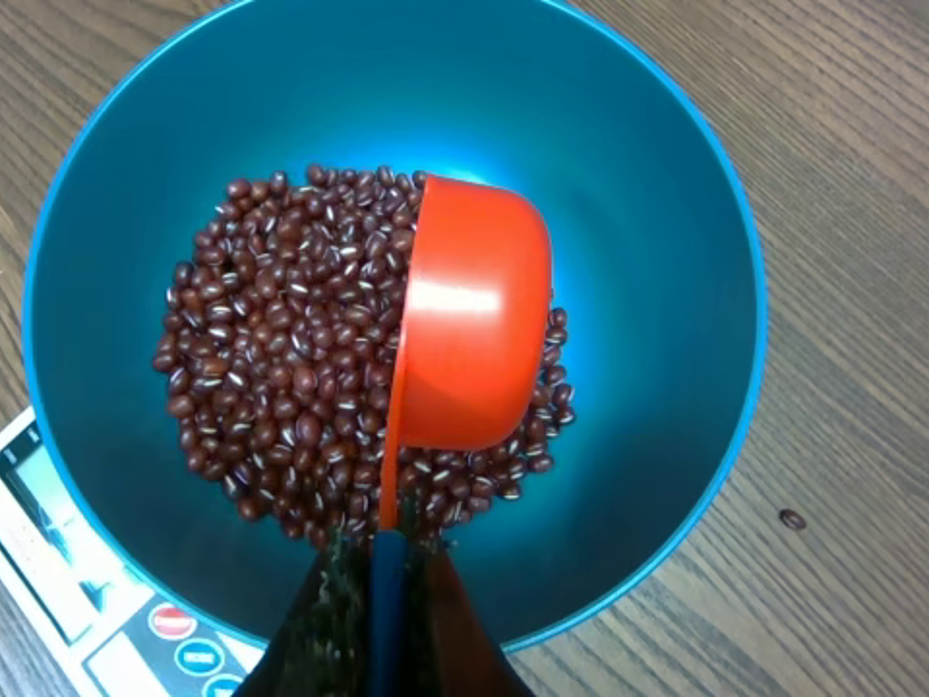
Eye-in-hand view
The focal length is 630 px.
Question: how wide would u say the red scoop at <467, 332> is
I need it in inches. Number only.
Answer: 1.1

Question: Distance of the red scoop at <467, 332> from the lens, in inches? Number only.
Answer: 4.7

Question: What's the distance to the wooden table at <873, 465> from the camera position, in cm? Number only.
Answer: 23.3

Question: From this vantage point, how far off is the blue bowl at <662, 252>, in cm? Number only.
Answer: 17.0

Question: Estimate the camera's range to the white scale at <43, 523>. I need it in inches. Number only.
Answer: 8.3

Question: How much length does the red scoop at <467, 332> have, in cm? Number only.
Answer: 5.5

